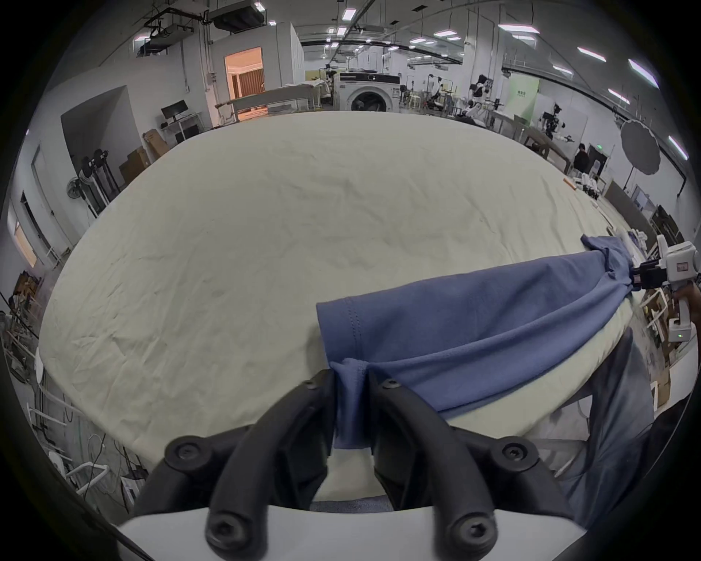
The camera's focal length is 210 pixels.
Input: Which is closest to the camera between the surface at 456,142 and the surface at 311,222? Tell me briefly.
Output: The closer one is the surface at 311,222.
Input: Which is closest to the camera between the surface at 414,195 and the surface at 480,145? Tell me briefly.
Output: The closer one is the surface at 414,195.
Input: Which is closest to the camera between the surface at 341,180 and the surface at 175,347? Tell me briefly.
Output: The closer one is the surface at 175,347.
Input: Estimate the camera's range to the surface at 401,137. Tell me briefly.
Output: Close to 439 mm.
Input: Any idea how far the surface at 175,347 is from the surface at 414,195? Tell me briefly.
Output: It's about 308 mm.
